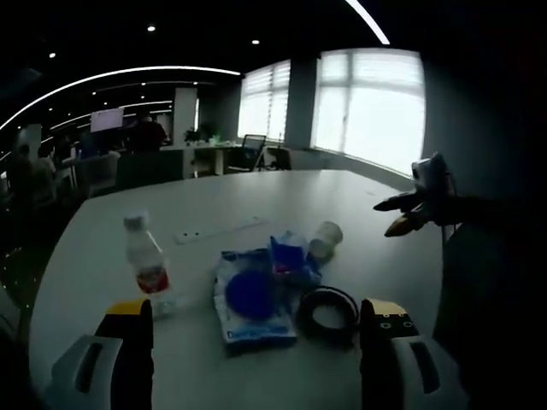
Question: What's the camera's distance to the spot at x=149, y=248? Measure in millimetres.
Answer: 199

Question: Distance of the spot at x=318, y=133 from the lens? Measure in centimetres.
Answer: 256.6

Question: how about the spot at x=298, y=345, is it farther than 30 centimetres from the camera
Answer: No

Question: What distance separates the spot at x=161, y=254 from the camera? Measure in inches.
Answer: 8.7

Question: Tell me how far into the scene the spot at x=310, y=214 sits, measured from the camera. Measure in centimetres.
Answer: 61.6

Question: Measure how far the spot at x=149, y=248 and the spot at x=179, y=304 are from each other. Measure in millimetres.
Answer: 137

